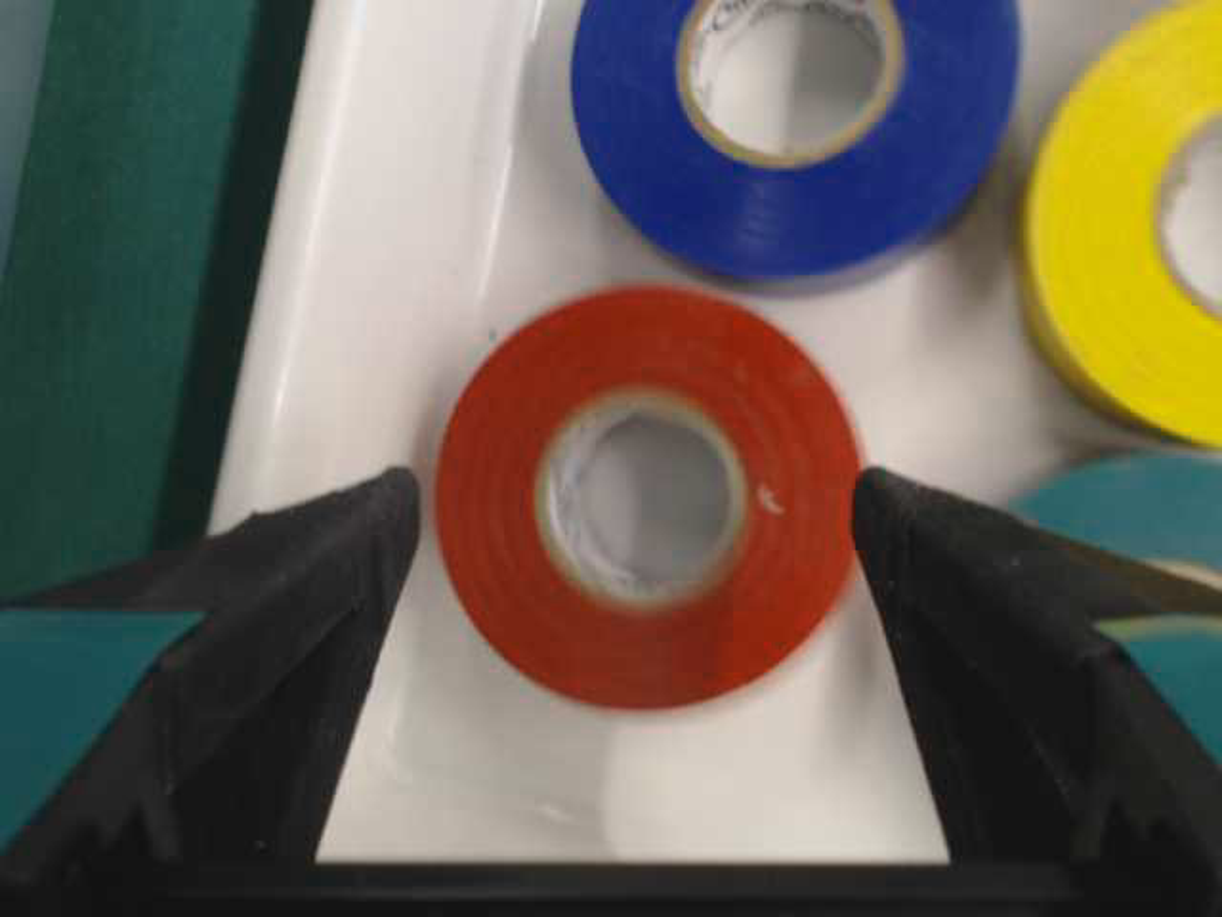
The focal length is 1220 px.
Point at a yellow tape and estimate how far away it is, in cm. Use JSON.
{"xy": [1117, 323], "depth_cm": 18.3}
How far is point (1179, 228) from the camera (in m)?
0.195
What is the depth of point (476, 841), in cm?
22.1
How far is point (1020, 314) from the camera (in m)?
0.205
